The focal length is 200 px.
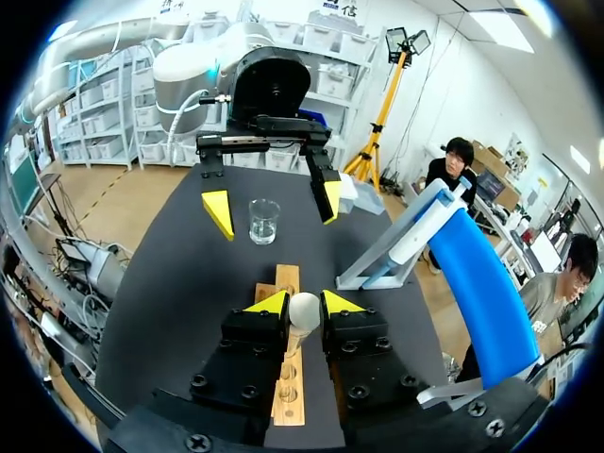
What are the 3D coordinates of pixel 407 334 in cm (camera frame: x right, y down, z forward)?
(21.0, 23.5, 32.5)

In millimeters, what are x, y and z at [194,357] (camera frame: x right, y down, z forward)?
(-179, 219, 228)

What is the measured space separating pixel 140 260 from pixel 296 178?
1.777 ft

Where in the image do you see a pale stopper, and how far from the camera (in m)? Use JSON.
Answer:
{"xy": [302, 310], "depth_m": 0.095}

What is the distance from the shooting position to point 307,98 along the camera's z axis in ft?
6.330

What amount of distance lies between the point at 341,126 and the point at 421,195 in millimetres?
2176

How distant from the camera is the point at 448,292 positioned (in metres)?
1.380

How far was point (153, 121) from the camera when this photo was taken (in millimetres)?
1421

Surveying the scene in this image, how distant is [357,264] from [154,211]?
1739mm

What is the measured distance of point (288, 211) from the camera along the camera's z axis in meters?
0.539

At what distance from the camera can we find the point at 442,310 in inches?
48.37

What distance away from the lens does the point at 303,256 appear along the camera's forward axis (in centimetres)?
43.9

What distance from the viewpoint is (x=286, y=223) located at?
0.506 m

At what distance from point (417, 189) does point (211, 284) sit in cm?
237.1

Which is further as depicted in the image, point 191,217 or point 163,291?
point 191,217

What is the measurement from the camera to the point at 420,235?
0.220m

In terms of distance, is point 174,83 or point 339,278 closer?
point 174,83

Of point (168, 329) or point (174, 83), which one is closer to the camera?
point (174, 83)
